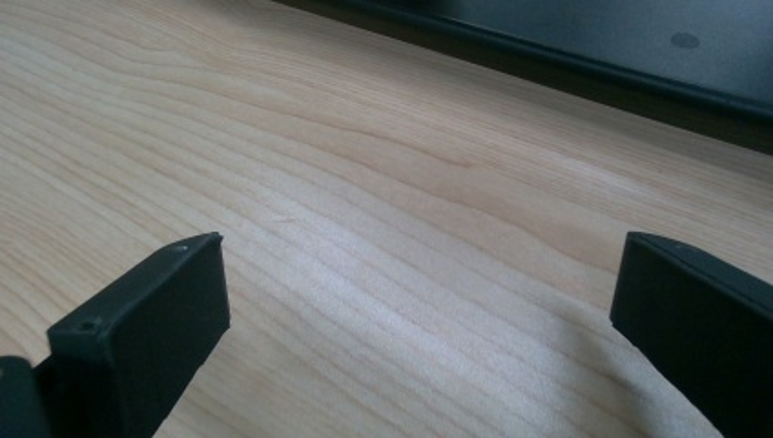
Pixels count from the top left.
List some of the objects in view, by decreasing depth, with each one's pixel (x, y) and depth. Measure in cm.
black flat plastic object: [700, 66], 13.9 cm
black flat plastic object: [706, 323], 7.8 cm
black flat plastic object: [119, 364], 6.5 cm

